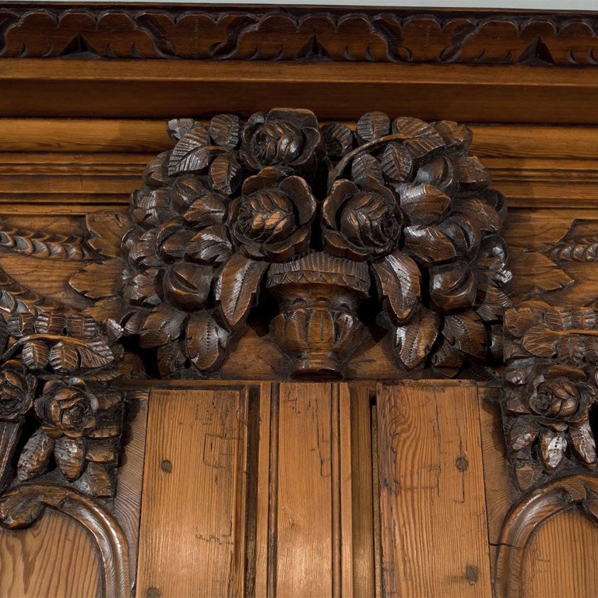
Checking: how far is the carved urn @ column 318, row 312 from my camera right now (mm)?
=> ~1594 mm.
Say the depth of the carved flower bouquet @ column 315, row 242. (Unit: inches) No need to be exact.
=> ~64 in.
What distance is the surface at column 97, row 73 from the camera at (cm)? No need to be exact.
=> ~165 cm.
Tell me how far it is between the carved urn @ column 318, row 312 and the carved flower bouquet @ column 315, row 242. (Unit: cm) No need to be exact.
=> ~9 cm.
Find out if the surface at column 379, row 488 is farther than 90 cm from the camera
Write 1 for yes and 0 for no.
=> 1
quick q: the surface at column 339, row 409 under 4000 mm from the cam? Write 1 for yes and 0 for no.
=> 1
